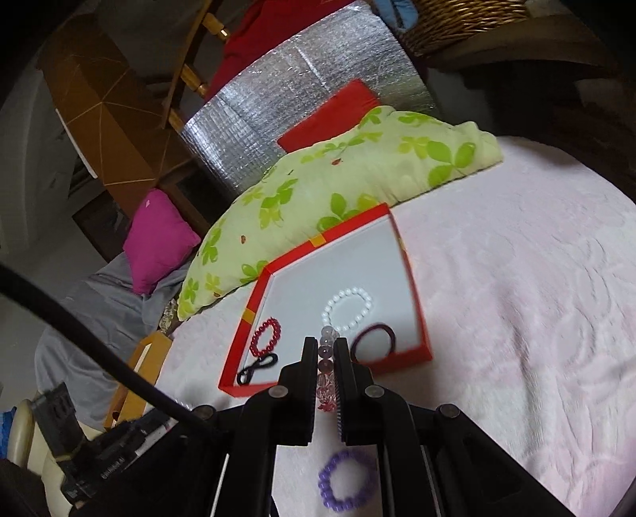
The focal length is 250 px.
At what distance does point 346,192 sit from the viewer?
408 mm

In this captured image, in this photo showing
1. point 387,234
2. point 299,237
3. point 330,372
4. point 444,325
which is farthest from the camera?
point 299,237

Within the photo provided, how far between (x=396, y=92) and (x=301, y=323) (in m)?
0.876

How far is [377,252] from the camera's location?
13.24 inches

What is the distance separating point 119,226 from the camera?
3.178 m

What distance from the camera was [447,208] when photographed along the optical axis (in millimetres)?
324

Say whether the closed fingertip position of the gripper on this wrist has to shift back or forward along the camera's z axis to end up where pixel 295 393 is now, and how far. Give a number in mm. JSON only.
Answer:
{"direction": "back", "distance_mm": 46}

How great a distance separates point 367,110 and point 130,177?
1086mm

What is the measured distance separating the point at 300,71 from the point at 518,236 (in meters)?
0.919

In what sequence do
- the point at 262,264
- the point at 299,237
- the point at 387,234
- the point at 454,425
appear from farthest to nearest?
the point at 262,264, the point at 299,237, the point at 387,234, the point at 454,425

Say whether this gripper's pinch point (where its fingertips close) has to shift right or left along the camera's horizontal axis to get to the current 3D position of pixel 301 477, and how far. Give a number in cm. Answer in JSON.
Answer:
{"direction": "left", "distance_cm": 2.0}

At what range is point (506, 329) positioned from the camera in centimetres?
16.5

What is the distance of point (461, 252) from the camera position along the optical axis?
0.255 metres

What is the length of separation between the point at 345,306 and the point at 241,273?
0.316m

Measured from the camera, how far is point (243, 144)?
914 millimetres

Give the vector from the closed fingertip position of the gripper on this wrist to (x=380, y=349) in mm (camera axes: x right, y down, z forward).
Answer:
(56, 32, 99)

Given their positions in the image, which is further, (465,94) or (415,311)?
(465,94)

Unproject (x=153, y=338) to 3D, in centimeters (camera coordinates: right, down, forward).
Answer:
(-54.2, 18.6, 63.3)

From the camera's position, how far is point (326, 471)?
0.542 ft

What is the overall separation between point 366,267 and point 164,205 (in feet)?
3.001

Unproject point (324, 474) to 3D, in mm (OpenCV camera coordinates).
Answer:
(2, 169, 163)

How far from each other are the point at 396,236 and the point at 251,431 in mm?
324

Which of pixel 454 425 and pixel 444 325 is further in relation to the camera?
pixel 444 325

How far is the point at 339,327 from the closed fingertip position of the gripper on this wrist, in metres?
0.147

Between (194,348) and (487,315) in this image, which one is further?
(194,348)

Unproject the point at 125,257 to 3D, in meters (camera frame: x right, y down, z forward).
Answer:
(-0.996, -0.113, 0.936)

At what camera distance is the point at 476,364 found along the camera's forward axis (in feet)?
0.541
